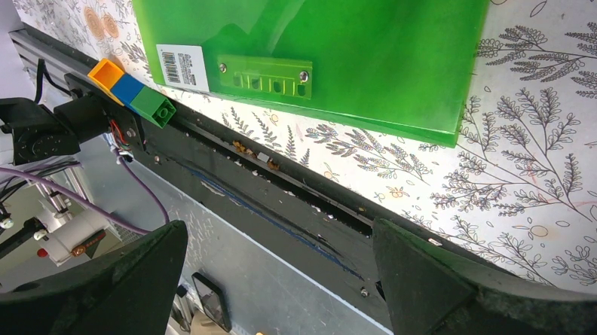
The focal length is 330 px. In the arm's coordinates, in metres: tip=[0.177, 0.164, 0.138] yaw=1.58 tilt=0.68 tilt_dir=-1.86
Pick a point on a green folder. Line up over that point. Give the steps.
Green folder: at (360, 63)
Where the gripper would land: (391, 116)
Offset right in the picture ≈ -0.030 m
Offset up in the picture ≈ 0.030 m
Picture right, in the arm's axes = (cos(yaw), sin(yaw)) = (cos(1.58), sin(1.58)) = (-0.009, 1.000)
Picture up, in the arm's axes = (-sin(yaw), cos(yaw)) = (-1.000, -0.009)
Move = offset right · picture right + offset up · picture up = -0.030 · (-0.009, 1.000) + 0.030 · (-1.000, -0.009) = (-0.030, -0.030) m
New position = tip + move = (0.177, 0.164) + (-0.030, -0.030) = (0.147, 0.134) m
Length of the move = √((-0.030)² + (-0.030)²) = 0.042 m
Already lined up (within 0.02 m)? 0.042 ≥ 0.02, so no
